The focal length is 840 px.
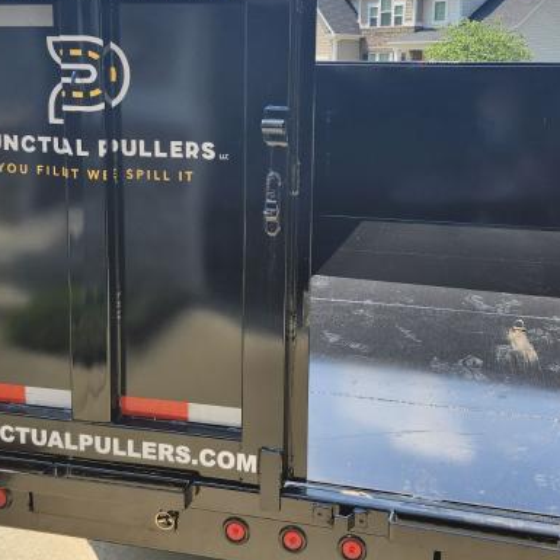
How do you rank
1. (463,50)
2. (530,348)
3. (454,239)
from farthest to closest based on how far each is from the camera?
(463,50) → (454,239) → (530,348)

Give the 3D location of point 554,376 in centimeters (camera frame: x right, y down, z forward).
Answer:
(120, 42, 367)

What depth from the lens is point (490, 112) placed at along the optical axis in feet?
24.0

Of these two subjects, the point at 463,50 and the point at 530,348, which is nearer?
the point at 530,348

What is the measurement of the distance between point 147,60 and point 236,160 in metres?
0.39

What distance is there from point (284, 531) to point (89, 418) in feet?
2.30

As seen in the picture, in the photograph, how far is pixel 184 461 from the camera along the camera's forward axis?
265 centimetres

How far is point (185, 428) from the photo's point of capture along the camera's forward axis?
8.63 feet

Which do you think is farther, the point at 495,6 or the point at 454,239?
the point at 495,6

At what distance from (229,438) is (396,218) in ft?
17.6

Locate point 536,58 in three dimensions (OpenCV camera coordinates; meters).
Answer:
(9.78, -8.44, 31.51)

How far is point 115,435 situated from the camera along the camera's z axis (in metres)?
2.69

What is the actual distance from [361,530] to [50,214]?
1333mm

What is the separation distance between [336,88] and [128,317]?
5500 mm

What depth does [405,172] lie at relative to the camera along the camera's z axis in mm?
7598

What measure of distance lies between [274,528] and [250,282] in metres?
0.76

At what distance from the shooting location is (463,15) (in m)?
33.6

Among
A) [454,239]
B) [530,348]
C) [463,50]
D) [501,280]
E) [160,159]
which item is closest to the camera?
[160,159]

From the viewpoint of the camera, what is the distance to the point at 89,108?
2.48 m

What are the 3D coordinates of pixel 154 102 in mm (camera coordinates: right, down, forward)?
(-364, -517, 2439)

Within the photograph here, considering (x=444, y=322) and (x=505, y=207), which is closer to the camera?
(x=444, y=322)

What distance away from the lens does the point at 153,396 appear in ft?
8.72

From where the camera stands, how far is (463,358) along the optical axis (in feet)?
12.7
